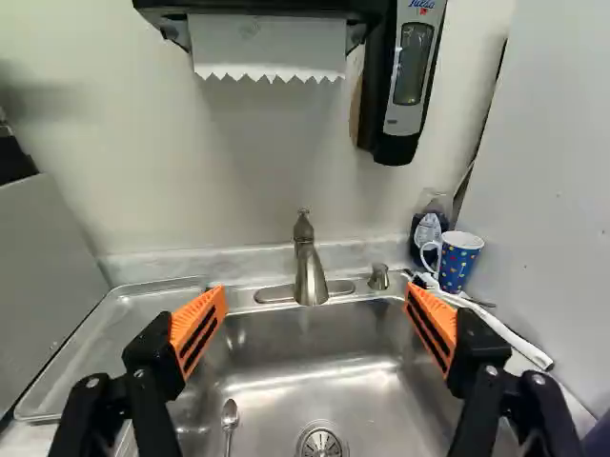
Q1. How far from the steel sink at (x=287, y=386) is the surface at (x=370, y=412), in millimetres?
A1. 207 millimetres

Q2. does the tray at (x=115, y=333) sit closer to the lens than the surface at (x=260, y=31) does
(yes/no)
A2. no

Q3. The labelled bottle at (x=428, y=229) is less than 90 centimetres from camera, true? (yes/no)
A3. yes

